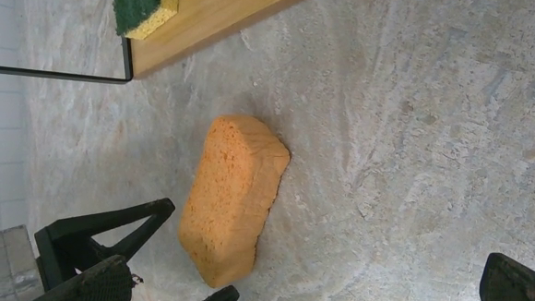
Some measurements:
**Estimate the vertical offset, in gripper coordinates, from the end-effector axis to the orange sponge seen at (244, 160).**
It's 0.03 meters down in the gripper's frame.

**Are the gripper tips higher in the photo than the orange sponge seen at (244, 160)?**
No.

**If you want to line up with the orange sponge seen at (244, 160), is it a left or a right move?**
Looks like left.

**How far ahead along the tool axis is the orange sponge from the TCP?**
0.12 meters or so.

